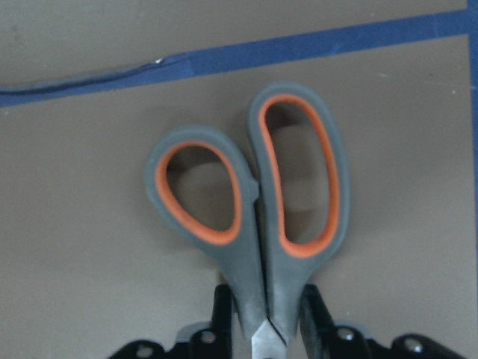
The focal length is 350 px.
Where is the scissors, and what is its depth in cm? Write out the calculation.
Pixel: (267, 293)
Edge pixels: (210, 256), (347, 166)
Size in the image = sqrt((347 - 210)**2 + (256 - 166)**2) = 164 px
Real size ~ 6.7 cm
Distance = focal length * real size / size in the image = 350 * 6.7 / 164 = 14.3 cm
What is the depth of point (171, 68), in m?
0.135
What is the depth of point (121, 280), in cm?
14.7
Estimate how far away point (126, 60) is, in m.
0.133
